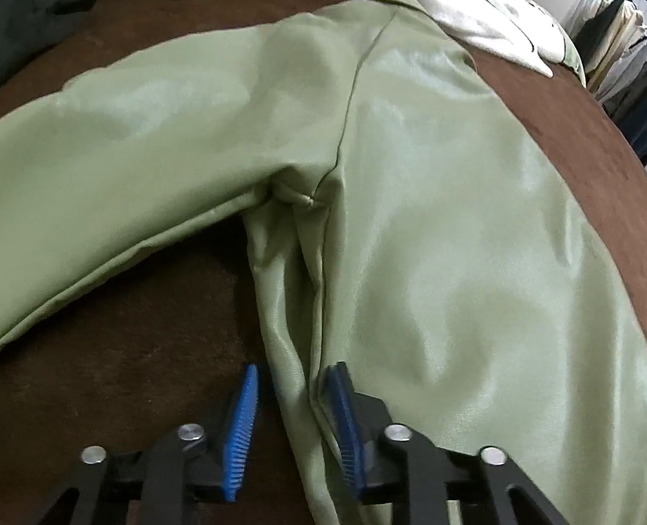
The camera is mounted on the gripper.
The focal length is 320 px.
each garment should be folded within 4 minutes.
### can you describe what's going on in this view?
a shiny pale green garment with a long sleeve is spread out on a brown fabric surface, with the two black gripper fingers and their blue ribbed pads near the bottom. there's some white cloth at the top and a row of other clothes in the top right corner. a bit of dark cloth also shows at the top left.

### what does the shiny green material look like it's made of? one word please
leather

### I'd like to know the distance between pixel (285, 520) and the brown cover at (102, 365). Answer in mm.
around 101 millimetres

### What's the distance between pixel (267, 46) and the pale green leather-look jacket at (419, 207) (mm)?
around 196 millimetres

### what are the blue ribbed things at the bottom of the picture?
they're the grip pads on the gripper's two fingers.

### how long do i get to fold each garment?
you get 4 minutes for each garment.

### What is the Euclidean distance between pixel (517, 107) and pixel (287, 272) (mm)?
around 408 millimetres

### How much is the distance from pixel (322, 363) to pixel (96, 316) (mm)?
around 103 millimetres

